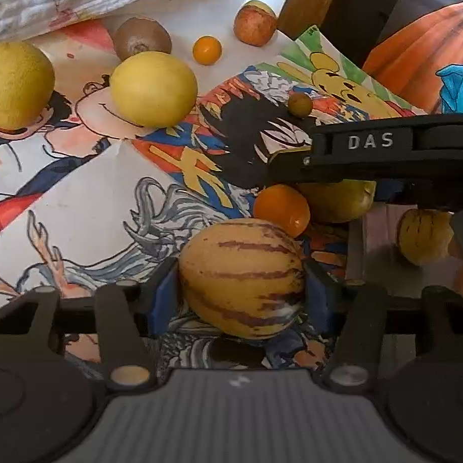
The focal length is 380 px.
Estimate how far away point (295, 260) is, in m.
0.133
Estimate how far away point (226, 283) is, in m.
0.125
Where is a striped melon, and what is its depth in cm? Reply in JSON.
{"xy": [243, 277], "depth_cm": 12.4}
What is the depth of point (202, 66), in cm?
39.3
